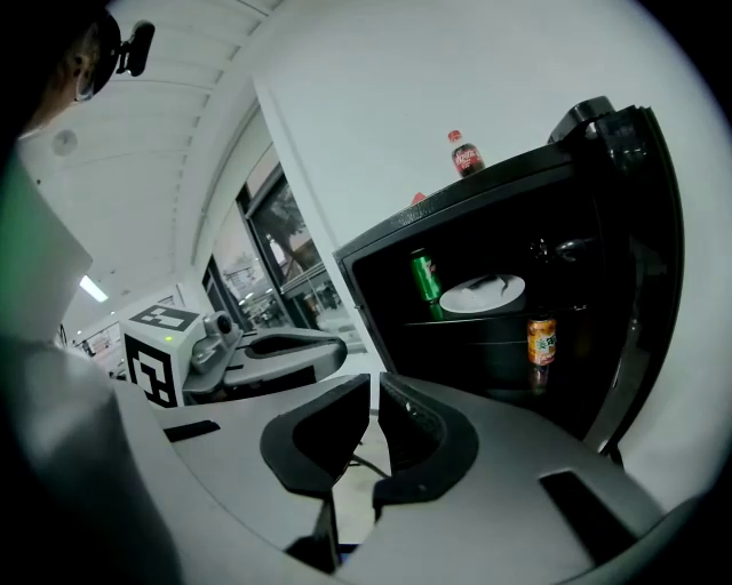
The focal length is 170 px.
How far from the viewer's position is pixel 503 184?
0.383 ft

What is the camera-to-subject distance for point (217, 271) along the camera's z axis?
1.982 meters

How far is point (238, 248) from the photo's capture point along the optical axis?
4.952ft

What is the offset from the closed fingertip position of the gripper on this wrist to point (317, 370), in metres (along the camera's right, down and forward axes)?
(-0.037, 0.009, 0.019)

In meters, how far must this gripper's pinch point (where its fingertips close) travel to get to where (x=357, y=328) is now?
0.727

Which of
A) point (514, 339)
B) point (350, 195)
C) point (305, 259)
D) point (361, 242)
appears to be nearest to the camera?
point (361, 242)

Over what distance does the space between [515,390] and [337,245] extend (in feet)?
2.820

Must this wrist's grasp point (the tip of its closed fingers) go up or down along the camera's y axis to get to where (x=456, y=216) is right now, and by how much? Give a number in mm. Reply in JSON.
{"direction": "up", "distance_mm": 130}

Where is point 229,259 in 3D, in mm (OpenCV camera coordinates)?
(-1718, -388, 1697)

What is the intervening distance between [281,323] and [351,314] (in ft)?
4.236

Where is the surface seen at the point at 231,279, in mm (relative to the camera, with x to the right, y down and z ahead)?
(-1839, -168, 1874)

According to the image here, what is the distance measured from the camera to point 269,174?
1045mm

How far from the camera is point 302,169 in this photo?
644 millimetres

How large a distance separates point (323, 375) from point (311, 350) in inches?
0.88

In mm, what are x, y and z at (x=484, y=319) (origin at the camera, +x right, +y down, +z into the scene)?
(164, 40, 227)

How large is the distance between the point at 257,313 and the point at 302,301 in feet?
3.019

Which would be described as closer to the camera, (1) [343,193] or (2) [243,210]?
(1) [343,193]

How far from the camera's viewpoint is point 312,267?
120.3 cm

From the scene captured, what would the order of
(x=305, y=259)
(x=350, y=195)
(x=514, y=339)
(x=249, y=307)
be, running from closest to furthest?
(x=514, y=339)
(x=350, y=195)
(x=305, y=259)
(x=249, y=307)

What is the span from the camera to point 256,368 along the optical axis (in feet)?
0.354

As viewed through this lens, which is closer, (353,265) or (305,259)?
(353,265)

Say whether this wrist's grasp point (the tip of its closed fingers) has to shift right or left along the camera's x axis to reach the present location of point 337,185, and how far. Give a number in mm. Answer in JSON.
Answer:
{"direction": "left", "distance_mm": 132}

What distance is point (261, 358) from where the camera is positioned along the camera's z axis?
0.120m

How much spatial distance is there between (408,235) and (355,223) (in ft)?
1.656

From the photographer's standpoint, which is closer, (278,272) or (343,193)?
(343,193)

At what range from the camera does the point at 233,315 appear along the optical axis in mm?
2258

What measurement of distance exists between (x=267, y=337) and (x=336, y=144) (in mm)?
740
